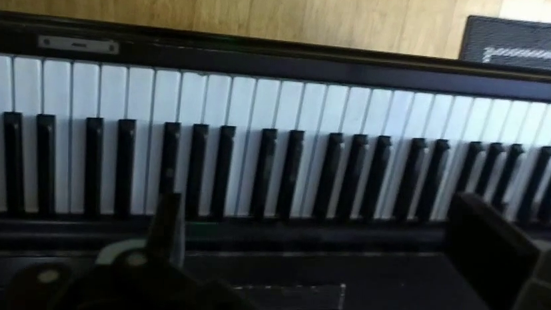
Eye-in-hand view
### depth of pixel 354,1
Approximately 1257 mm

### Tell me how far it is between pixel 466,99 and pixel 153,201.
Approximately 335 mm

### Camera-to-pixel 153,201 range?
Approximately 470 mm

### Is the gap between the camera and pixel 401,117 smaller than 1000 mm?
Yes

